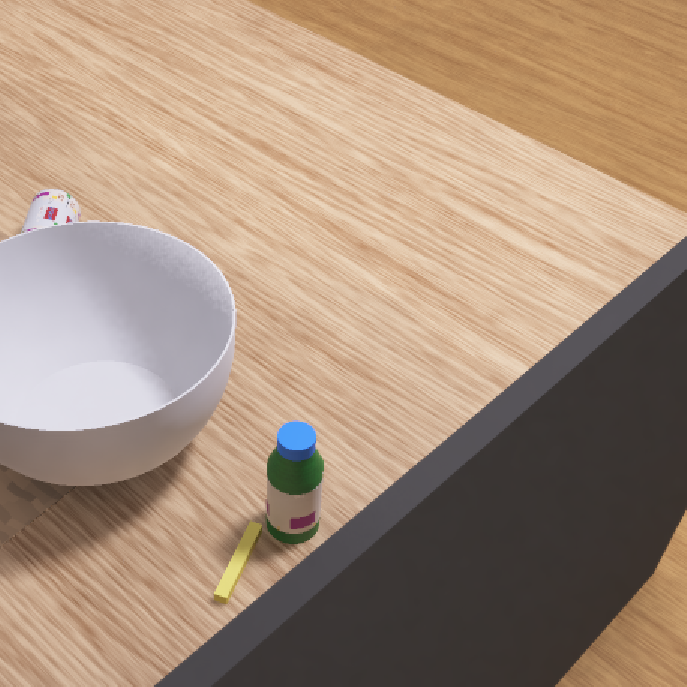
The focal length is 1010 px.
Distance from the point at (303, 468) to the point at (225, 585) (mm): 115 millimeters
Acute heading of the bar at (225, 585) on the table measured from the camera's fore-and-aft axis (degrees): 15°
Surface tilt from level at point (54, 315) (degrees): 61°
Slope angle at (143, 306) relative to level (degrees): 63°
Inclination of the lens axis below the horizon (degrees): 43°
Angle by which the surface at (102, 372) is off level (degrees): 0°
